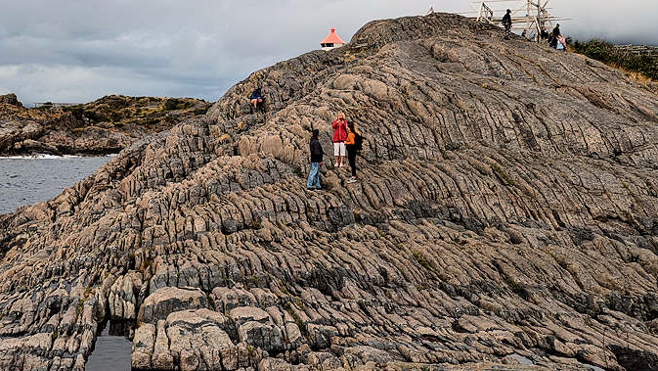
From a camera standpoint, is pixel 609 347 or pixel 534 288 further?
pixel 534 288

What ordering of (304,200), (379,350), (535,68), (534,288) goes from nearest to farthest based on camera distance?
(379,350), (534,288), (304,200), (535,68)

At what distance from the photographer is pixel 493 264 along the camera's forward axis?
2249 centimetres

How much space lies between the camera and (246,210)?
24744mm

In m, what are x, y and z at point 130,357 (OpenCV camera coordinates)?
(-6.16, 5.27, 16.64)

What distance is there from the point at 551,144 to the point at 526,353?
16.7m

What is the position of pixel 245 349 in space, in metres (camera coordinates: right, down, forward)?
(-2.46, 4.66, 15.88)

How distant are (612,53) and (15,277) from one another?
5012cm

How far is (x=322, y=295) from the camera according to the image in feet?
65.7

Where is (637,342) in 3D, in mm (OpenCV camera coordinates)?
(9301, 4740, 18755)

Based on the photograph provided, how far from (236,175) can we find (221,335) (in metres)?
12.3

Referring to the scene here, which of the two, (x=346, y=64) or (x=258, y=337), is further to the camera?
(x=346, y=64)

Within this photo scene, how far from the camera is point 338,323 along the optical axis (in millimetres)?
17930

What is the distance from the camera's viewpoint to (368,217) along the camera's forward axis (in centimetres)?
2534

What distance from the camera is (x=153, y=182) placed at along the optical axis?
3141 cm

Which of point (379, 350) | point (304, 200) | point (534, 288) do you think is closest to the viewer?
point (379, 350)

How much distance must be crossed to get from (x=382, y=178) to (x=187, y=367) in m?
14.7

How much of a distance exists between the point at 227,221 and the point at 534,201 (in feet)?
46.0

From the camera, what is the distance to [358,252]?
22.6 m

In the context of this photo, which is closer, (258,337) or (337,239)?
(258,337)

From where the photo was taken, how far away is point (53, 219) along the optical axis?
33.8 meters

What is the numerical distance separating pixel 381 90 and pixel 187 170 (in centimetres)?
1250

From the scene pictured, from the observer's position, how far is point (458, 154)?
29.6 meters
